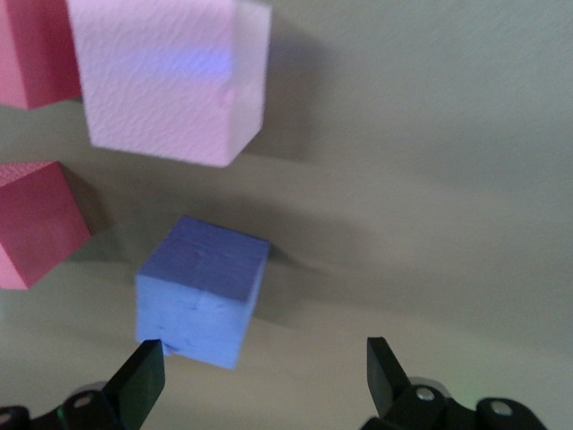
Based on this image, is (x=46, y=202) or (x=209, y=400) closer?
(x=46, y=202)

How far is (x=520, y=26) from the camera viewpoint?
15.3 centimetres

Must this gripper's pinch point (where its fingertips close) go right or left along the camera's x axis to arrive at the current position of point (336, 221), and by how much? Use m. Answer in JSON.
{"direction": "right", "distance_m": 0.040}

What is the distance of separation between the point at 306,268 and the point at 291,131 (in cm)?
9.4

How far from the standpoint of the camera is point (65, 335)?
1.035 feet

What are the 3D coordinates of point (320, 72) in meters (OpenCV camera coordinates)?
(0.016, -0.073, 0.175)

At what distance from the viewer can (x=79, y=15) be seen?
119 millimetres

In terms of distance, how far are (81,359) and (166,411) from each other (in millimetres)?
99

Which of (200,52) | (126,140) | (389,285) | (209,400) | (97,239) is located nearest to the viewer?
(200,52)

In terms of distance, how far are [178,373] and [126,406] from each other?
0.22 metres

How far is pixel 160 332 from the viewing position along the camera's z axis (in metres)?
0.19

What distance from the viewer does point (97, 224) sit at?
0.24m

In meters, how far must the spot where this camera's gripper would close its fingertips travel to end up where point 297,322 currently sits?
0.10

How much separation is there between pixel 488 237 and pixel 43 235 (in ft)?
0.89

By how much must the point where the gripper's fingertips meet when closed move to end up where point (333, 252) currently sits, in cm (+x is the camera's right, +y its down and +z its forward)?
(4.0, -3.7, 6.2)

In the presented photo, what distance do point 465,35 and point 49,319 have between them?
1.228 ft

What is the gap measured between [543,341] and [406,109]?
0.624 ft

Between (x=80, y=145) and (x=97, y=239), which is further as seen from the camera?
(x=97, y=239)

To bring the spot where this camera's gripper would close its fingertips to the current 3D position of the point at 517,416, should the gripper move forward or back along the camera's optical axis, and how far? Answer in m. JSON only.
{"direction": "back", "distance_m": 0.073}

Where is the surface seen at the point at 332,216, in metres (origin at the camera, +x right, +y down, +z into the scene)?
(0.027, 0.000, 0.213)

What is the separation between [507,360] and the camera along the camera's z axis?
0.814ft

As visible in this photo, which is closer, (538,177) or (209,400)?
(538,177)

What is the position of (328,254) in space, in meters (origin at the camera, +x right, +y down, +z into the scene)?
(0.026, 0.025, 0.227)

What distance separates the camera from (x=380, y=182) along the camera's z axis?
0.20 meters

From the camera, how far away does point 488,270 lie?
21.5 cm

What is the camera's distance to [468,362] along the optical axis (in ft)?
0.84

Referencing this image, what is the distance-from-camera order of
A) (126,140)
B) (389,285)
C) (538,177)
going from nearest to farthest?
1. (126,140)
2. (538,177)
3. (389,285)
